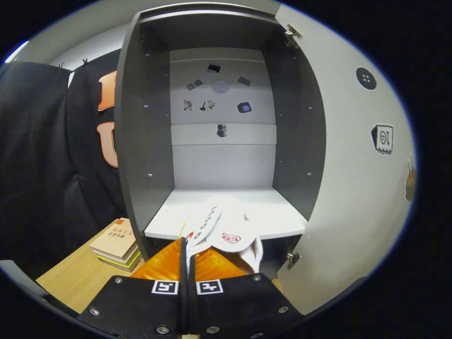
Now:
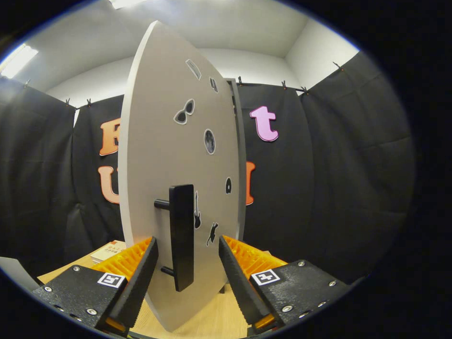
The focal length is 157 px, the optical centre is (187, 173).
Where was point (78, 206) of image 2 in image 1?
[76, 177]
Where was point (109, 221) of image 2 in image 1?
[113, 191]
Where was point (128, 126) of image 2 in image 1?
moved
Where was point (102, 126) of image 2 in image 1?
[101, 80]
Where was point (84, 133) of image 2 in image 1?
[80, 91]
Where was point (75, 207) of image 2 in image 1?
[73, 179]
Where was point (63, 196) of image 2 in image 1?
[58, 167]
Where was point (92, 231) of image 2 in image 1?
[95, 207]
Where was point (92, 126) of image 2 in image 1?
[89, 83]
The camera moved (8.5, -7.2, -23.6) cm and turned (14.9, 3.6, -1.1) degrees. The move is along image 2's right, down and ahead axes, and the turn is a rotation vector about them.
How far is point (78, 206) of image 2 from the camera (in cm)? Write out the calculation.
In image 1: (76, 177)
Lens distortion: too large to triangulate
Depth ~ 99.6 cm
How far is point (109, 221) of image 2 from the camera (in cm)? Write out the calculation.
In image 1: (113, 191)
Lens distortion: too large to triangulate
Depth ~ 102.4 cm
